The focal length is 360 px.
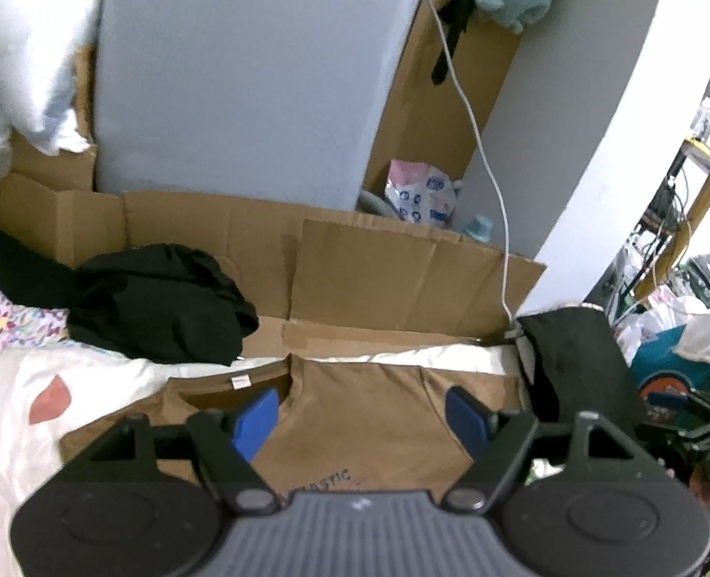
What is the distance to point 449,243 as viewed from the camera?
0.546m

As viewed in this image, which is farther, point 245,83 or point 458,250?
point 458,250

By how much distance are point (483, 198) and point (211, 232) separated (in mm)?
576

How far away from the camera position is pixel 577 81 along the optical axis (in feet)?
1.532

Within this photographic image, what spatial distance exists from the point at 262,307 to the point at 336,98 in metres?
0.370

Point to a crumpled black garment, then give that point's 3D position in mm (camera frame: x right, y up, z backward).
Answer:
[161, 301], at (-271, -15, -450)

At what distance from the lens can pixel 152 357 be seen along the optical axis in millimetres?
458

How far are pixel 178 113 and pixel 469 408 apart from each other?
513 millimetres

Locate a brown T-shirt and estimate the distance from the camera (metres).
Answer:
(364, 403), 0.511 metres

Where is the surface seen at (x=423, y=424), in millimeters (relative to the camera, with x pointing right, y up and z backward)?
(104, -204, -508)

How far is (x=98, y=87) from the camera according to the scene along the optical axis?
36.2 centimetres

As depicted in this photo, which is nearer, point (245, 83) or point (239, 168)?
point (245, 83)

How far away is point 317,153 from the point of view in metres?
0.502

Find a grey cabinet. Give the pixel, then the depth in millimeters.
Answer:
[248,88], 418 millimeters

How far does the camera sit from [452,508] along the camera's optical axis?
52mm

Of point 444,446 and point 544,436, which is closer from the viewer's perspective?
point 544,436

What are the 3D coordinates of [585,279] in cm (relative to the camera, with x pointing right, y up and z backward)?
(48.7, 2.6, -64.8)

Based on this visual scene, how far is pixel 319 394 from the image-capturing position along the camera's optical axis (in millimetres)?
498

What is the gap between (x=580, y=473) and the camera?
0.059 metres

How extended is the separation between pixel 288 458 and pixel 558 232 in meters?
0.564
